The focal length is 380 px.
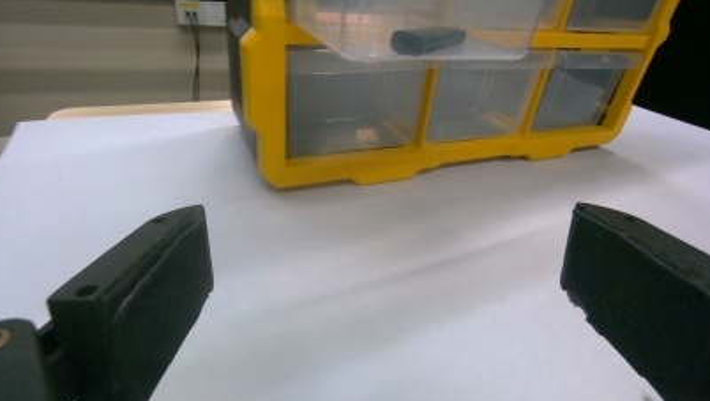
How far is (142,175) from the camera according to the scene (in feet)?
0.96

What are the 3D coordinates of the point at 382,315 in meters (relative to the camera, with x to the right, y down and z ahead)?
(0.015, 0.062, 0.207)

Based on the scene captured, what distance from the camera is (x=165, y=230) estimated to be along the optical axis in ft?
0.26

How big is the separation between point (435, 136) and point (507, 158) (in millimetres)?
99

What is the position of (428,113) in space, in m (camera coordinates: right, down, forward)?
(0.060, -0.071, 0.315)

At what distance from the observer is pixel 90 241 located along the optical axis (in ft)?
0.75

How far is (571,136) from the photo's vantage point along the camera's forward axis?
39.5 centimetres

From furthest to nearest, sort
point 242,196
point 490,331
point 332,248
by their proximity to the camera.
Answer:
point 242,196 → point 332,248 → point 490,331

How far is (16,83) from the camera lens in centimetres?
115.7

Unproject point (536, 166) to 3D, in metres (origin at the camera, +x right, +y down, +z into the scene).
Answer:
(0.179, -0.033, 0.381)

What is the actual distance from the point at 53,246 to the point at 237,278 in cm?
11.3

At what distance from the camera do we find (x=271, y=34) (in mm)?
227

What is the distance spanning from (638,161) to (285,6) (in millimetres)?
406

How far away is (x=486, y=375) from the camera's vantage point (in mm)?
184

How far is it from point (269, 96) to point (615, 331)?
22.1 cm

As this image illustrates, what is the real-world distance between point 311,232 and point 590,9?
0.31 m

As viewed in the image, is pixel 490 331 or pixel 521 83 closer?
pixel 490 331

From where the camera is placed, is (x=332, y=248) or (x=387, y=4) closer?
(x=387, y=4)

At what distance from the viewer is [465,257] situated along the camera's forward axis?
0.25 metres

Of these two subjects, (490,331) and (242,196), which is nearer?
(490,331)

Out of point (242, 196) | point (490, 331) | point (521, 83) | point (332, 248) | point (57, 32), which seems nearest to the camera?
point (490, 331)

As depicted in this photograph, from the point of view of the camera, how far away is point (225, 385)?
166mm

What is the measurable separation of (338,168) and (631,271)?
0.776ft
